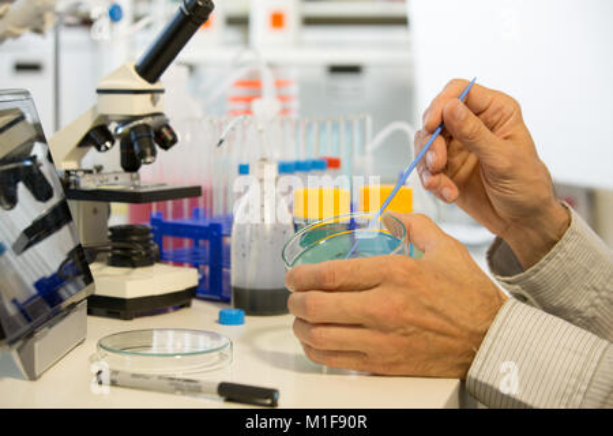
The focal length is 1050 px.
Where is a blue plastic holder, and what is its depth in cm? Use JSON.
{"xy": [199, 250], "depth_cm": 104.0}
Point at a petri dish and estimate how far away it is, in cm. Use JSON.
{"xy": [165, 350], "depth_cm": 78.4}
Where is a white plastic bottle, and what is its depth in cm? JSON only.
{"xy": [259, 247], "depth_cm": 93.0}
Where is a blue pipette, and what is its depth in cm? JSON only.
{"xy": [410, 168], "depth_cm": 88.7}
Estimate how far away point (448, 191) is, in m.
0.963
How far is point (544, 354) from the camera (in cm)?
75.7
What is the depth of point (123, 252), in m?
0.951
